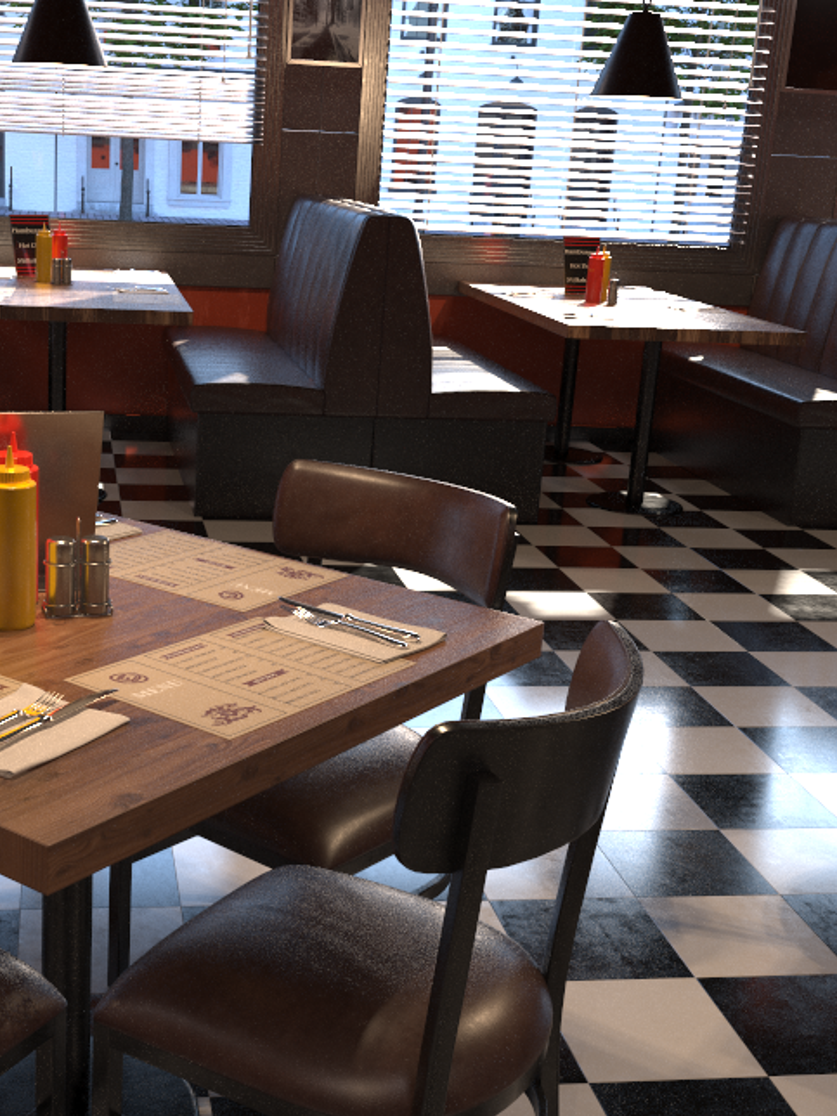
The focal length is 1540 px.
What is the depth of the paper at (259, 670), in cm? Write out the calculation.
Endpoints: (69, 679), (407, 661)
Real size: about 41.5 cm
Size in the image = sqrt((407 - 69)^2 + (679 - 661)^2) = 338 px
Depth = focal length * real size / size in the image = 1540 * 41.5 / 338 = 189.1 cm
